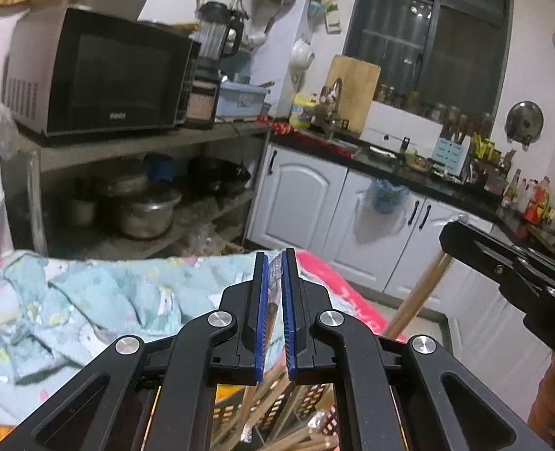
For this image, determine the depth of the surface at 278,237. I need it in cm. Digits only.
164.5
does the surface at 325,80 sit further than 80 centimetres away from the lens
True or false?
True.
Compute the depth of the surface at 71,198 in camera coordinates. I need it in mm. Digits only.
751
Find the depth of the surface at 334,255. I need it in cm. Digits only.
156.2
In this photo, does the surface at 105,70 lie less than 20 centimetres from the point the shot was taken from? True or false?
False.
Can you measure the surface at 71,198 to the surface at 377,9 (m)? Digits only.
2.185
